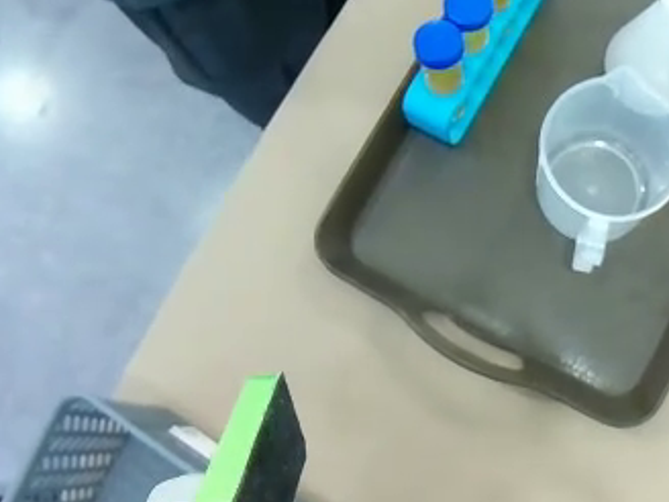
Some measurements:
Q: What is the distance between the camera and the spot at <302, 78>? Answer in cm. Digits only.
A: 61.6
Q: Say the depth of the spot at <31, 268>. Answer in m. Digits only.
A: 1.692
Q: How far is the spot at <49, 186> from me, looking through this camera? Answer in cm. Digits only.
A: 171.7
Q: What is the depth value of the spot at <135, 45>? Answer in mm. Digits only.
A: 1735
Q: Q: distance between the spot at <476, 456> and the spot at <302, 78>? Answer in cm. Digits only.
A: 33.7
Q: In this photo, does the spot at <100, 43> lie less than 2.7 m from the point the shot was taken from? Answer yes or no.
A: Yes
